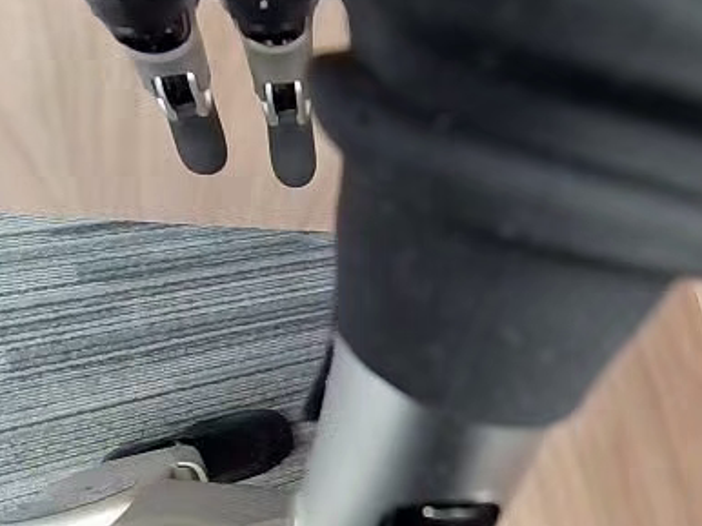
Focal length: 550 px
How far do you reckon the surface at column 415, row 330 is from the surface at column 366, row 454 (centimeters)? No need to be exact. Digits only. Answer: 2
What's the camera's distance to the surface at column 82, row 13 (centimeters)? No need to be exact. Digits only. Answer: 26
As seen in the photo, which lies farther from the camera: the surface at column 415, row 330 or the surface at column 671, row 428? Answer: surface at column 671, row 428
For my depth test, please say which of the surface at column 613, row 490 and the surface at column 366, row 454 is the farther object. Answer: surface at column 613, row 490
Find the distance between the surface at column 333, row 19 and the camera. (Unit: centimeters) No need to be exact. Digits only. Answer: 27
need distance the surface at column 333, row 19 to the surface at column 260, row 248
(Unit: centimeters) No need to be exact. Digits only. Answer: 38
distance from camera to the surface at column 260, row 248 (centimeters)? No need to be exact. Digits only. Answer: 62
